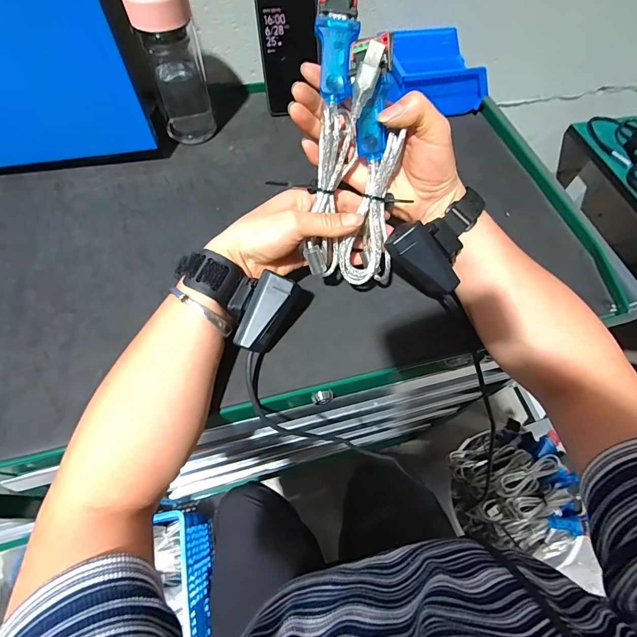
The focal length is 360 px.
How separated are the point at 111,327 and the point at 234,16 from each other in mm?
427

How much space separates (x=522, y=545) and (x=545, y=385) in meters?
0.60

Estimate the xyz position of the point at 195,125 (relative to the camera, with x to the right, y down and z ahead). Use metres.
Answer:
(-0.171, -0.268, 0.500)

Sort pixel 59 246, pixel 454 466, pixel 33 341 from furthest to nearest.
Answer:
pixel 454 466
pixel 59 246
pixel 33 341

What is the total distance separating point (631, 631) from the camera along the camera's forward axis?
0.672 feet

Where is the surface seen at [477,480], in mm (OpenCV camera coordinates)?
(330, 338, 750)

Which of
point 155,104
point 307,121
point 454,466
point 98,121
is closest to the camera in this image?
point 307,121

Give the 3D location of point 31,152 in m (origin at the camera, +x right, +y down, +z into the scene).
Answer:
(-0.451, -0.262, 0.568)

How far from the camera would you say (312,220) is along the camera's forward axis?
294 millimetres

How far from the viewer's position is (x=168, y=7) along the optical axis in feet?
1.19

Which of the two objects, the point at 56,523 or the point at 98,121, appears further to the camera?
the point at 98,121

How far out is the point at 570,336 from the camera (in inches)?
11.80

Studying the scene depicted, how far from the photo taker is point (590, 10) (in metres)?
0.61

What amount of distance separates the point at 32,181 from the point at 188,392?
373mm

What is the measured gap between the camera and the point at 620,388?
28.2cm

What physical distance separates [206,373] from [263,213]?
0.14 m

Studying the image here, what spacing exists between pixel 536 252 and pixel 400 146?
243 millimetres

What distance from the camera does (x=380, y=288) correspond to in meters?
0.39

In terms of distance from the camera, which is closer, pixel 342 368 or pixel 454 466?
pixel 342 368

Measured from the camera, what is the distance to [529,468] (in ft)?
2.38

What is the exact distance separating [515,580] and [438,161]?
0.32 m

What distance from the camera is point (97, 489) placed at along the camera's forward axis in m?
0.23

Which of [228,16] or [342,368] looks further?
[228,16]
